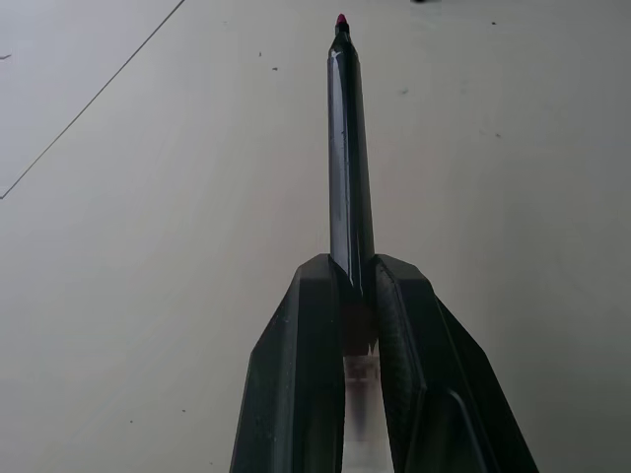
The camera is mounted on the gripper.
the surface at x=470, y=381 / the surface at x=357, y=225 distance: 4.4 cm.
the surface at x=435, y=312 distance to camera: 6.8 cm.
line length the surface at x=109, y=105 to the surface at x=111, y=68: 3.7 cm.
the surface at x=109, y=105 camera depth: 23.2 cm.
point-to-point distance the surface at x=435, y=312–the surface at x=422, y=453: 2.3 cm.
